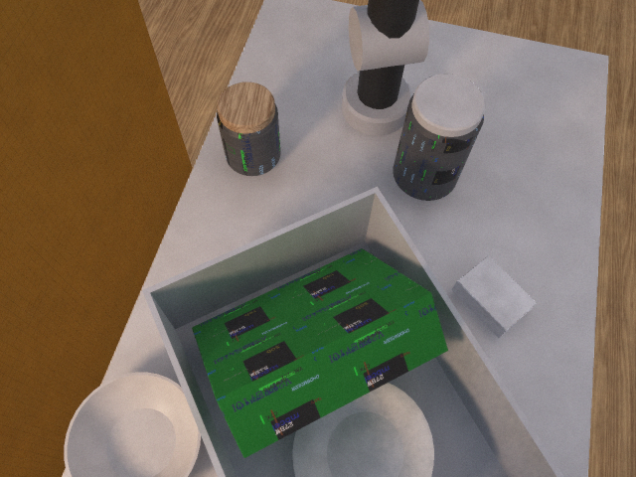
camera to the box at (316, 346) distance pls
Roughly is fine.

49 centimeters

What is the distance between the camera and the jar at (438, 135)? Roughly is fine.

62 centimeters

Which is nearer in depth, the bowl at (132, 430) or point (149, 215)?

the bowl at (132, 430)

